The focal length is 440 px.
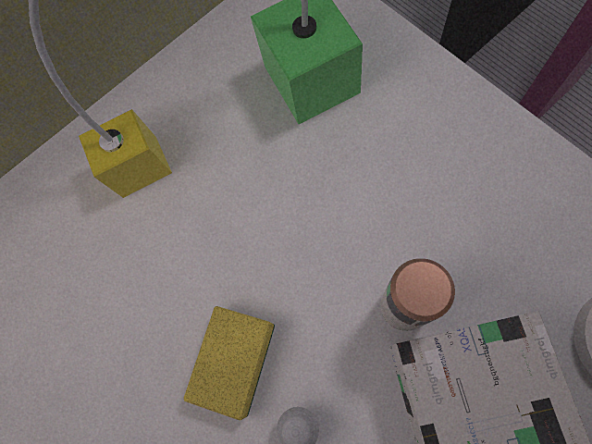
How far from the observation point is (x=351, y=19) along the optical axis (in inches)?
24.37

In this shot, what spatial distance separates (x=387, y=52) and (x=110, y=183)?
397 mm

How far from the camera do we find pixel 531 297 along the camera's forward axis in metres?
0.483

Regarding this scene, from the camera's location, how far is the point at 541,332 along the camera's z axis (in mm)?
402

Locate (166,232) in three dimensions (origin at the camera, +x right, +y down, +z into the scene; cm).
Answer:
(-16.3, 1.3, 55.5)

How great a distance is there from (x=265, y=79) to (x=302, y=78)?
12.8 cm

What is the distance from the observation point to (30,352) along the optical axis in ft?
1.736

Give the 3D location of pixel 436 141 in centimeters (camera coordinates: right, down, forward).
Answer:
(17.4, -10.0, 55.0)

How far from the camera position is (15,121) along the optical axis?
562 millimetres

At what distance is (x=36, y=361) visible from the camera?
525 millimetres

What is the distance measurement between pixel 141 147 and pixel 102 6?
18.3 centimetres

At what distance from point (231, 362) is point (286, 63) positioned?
331mm

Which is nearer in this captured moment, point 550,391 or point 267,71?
point 550,391

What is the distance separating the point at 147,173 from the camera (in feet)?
1.811

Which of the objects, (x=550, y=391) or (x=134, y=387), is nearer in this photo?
(x=550, y=391)

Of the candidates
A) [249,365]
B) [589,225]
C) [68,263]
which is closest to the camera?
[249,365]

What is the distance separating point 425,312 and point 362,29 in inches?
16.66

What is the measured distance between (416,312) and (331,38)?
31.4 cm

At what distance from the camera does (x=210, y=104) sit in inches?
23.79

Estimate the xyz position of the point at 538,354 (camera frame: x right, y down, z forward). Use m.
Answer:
(0.218, 0.119, 0.397)

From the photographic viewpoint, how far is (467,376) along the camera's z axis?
0.398 metres

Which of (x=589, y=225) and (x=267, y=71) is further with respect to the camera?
(x=267, y=71)

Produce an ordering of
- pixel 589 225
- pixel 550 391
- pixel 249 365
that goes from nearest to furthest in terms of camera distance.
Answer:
1. pixel 550 391
2. pixel 249 365
3. pixel 589 225
